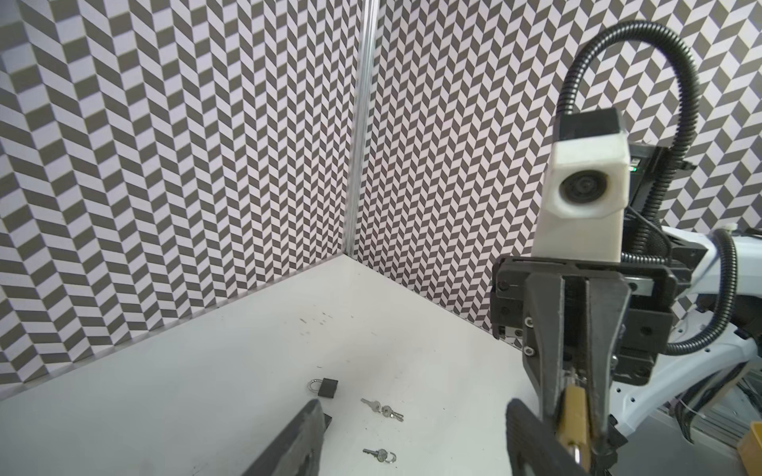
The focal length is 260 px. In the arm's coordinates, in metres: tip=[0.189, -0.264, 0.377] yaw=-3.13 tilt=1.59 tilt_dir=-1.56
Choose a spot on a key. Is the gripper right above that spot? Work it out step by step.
Key: at (387, 410)
Spot straight below the gripper: below the picture
Offset right in the picture ≈ 0.027 m
Offset up in the picture ≈ 0.267 m
Picture right, in the arm's axes = (cos(yaw), sin(yaw)) = (cos(-3.13), sin(-3.13)) = (-1.000, -0.012)
Picture up, in the arm's axes = (-sin(yaw), cos(yaw)) = (0.012, -1.000)
Move = offset right · picture right + offset up · picture up = 0.027 · (-1.000, -0.012) + 0.267 · (0.012, -1.000) = (-0.024, -0.267) m
Goal = tip + move = (0.189, -0.264) + (-0.024, -0.267) = (0.165, -0.531) m
Distance to move = √((-0.024)² + (-0.267)²) = 0.268 m
Lined up (within 0.02 m)? 0.268 ≥ 0.02, so no
